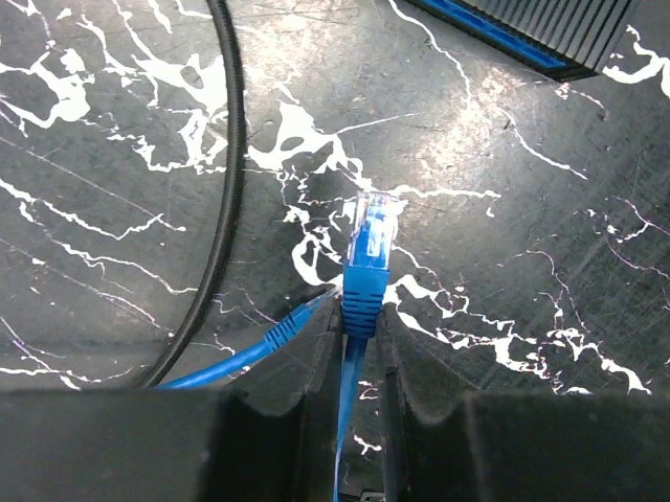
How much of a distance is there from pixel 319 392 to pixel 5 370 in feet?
0.611

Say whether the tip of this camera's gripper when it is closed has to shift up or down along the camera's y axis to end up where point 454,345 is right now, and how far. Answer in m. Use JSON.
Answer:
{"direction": "down", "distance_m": 0.025}

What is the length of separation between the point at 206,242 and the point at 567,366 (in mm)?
179

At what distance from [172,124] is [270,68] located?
0.043m

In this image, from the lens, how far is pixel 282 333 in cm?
18.6

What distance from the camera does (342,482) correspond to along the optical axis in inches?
8.88

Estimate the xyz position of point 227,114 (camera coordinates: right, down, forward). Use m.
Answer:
(-0.040, -0.052, 0.175)

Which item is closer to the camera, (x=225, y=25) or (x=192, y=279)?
(x=225, y=25)

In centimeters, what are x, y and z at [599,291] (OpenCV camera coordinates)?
(12.4, 1.9, 20.3)

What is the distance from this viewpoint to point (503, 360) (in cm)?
21.1

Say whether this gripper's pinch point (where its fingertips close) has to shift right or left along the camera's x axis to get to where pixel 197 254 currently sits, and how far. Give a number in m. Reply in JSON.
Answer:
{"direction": "left", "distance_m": 0.064}

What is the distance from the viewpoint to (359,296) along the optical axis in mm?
130

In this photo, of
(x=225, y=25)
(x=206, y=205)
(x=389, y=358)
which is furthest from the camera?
(x=206, y=205)

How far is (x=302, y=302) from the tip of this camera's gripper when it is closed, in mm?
54

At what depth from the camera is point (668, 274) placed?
0.661 ft

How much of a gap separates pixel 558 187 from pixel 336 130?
9.8 centimetres

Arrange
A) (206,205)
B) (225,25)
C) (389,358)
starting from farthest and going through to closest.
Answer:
(206,205) > (225,25) > (389,358)

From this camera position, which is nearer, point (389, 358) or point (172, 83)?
point (389, 358)

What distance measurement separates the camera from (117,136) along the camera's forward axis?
0.176 metres

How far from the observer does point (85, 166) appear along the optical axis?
179mm

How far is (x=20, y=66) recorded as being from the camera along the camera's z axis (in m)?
0.168

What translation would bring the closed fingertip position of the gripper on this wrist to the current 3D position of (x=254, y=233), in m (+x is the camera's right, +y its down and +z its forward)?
(-0.040, -0.026, 0.040)

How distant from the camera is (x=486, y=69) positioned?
0.173m

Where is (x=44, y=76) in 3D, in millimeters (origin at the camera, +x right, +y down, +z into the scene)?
(-104, -63, 169)

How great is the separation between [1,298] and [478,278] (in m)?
0.200
